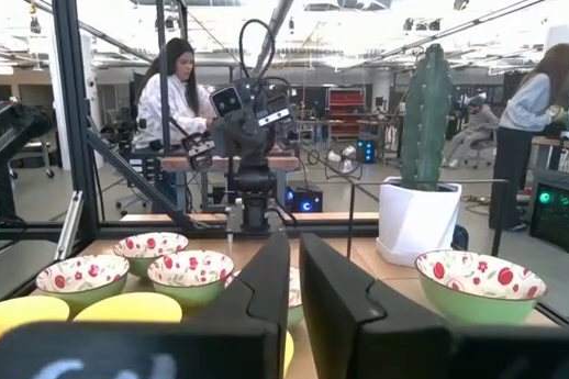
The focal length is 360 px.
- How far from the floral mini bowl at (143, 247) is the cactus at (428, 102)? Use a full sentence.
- Taking depth into account, the cactus at (428, 102) and the floral mini bowl at (143, 247) are 517 mm apart.
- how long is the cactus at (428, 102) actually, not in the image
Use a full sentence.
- The physical length of the cactus at (428, 102) comes to roughly 224 mm.
